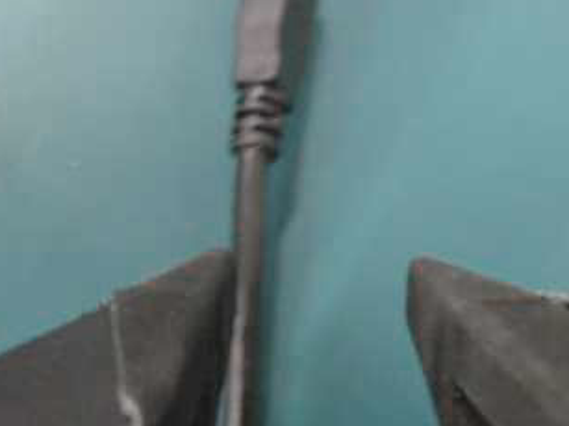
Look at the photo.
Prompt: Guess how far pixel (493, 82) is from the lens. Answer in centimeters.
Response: 19.6cm.

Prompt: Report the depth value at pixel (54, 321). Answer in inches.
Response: 7.2in.

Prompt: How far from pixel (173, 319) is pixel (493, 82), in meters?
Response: 0.096m.

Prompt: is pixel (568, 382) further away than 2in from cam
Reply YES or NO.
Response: YES.

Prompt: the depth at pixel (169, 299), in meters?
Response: 0.125m.

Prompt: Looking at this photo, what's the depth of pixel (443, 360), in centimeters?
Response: 13.9cm.

